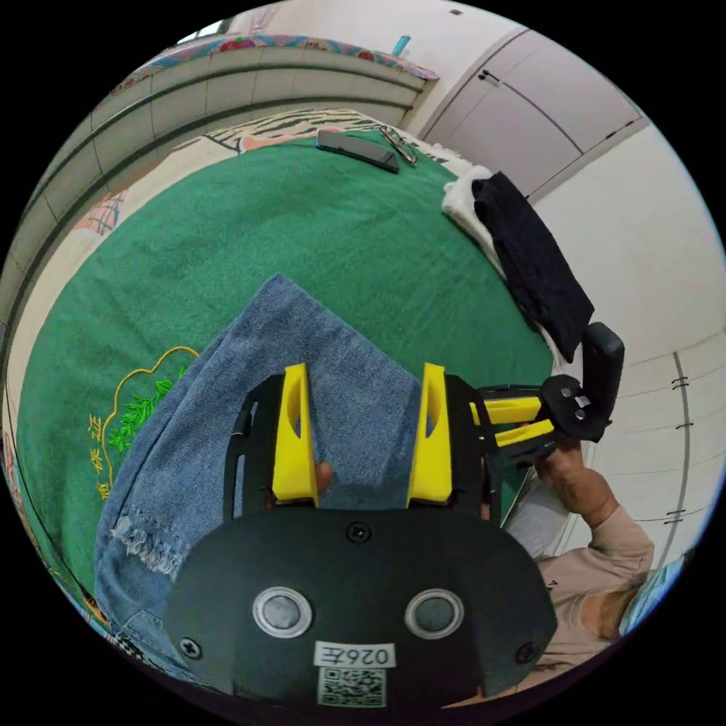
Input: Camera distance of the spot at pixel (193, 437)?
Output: 5.9 in.
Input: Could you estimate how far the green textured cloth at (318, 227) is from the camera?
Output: 9.8 in.
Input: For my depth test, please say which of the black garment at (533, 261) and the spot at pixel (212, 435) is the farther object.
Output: The black garment at (533, 261).
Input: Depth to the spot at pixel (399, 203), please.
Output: 12.4 in.
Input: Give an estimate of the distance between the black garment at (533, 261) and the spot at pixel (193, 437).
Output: 25.7 in.
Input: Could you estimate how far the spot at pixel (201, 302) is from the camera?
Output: 7.2 in.
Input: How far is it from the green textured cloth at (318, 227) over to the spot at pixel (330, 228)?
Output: 0.7 in.
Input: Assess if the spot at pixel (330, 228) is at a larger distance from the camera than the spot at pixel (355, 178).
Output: No.
